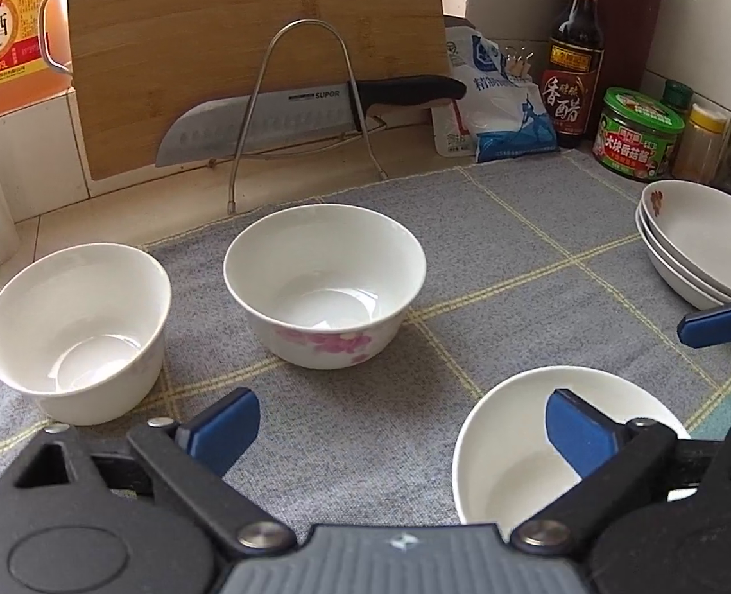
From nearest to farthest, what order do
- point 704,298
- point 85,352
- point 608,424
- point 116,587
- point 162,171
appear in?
point 116,587 < point 608,424 < point 85,352 < point 704,298 < point 162,171

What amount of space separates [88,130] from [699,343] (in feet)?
1.338

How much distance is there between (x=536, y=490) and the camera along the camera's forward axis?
0.206m

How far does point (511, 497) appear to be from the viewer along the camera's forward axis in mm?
204

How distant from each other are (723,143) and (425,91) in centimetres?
37.4

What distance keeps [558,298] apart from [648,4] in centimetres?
44.1

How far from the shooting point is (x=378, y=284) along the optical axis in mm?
294

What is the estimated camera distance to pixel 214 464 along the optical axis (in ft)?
0.383

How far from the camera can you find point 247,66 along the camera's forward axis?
350mm

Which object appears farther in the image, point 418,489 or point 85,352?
point 85,352

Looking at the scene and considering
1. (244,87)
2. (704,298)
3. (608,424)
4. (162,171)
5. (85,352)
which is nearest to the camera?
(608,424)

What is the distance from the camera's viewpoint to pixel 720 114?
435 millimetres

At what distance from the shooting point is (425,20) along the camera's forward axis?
41.9 cm

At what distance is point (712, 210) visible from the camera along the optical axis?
1.218 ft

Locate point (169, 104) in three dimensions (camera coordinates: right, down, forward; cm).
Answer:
(-15.5, -14.7, 33.0)

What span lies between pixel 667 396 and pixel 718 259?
18.9 centimetres

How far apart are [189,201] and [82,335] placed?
0.181 m

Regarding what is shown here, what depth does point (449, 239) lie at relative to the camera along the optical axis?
1.195 feet

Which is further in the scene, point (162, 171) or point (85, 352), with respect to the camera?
point (162, 171)

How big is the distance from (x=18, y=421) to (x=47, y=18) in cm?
32.2

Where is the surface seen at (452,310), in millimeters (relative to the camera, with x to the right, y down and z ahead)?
(56, 9, 306)

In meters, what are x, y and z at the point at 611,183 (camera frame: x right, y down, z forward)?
(0.265, -0.122, 0.459)

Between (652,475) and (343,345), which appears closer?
(652,475)
